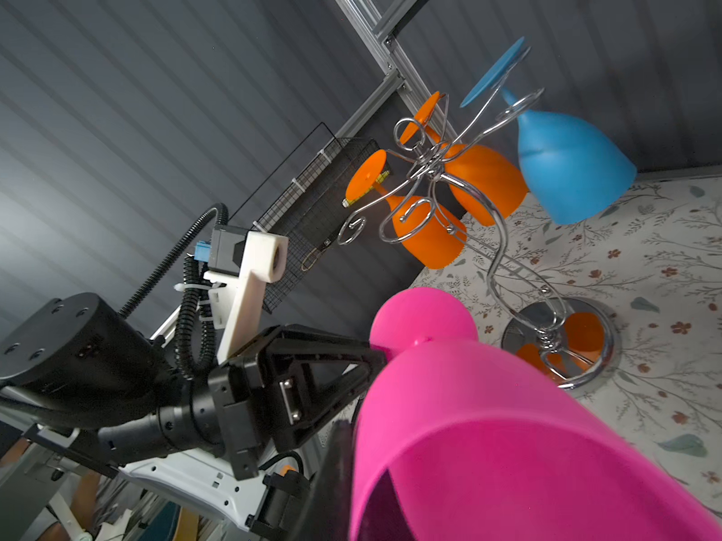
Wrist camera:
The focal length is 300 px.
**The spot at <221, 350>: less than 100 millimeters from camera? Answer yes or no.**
No.

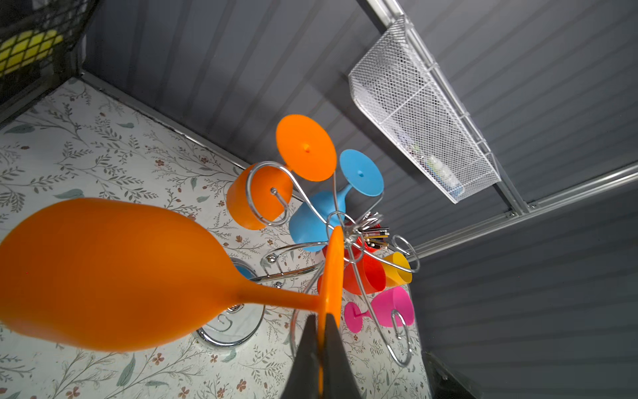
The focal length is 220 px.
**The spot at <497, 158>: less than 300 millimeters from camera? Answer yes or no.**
No.

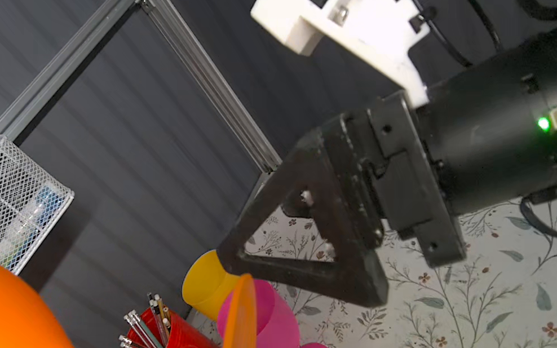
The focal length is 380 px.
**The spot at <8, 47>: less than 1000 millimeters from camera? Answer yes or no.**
Yes.

